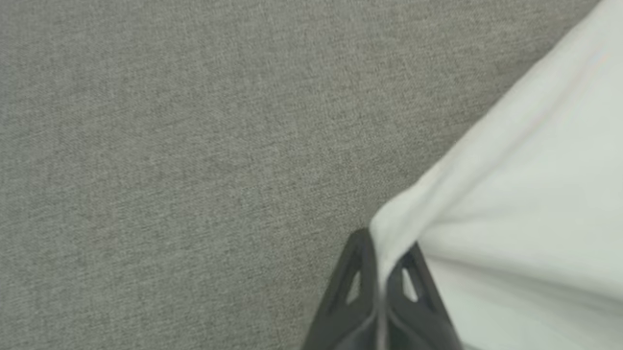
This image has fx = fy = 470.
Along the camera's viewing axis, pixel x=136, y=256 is 172 millimeters out.
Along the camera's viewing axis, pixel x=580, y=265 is 108 millimeters out.
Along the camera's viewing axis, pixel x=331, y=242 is 164 millimeters out.
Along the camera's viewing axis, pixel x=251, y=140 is 181 millimeters out.
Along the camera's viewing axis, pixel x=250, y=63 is 193 millimeters out.
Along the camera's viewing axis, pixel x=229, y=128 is 184 millimeters out.
